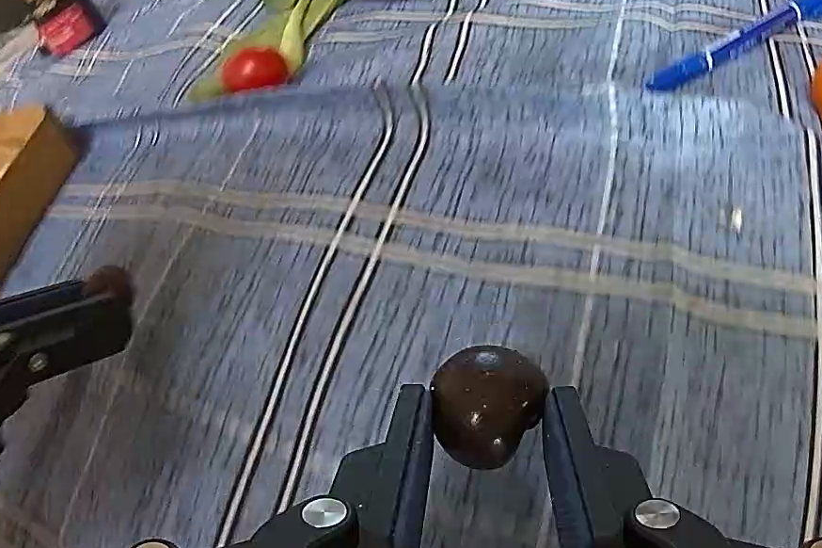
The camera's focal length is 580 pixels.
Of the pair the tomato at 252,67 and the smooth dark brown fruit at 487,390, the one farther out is the tomato.
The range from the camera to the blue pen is 21.7 cm.
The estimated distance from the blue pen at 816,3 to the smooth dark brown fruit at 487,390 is 23.3 cm.
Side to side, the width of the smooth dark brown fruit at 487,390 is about 2.3 cm.
